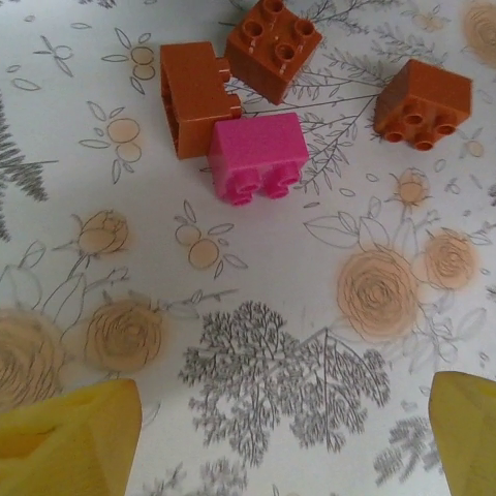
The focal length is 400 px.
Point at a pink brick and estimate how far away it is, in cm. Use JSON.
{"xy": [258, 154], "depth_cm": 14.4}
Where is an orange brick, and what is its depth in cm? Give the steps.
Location: (424, 103)
Edges: (381, 93), (462, 121)
Size in the image = sqrt((462 - 381)^2 + (121 - 93)^2) = 86 px
True size ≈ 3.9 cm
Depth = focal length * true size / size in the image = 400 * 3.9 / 86 = 18.1 cm
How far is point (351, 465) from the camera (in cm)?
15.9
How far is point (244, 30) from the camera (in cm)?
16.3
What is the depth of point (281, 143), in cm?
14.7
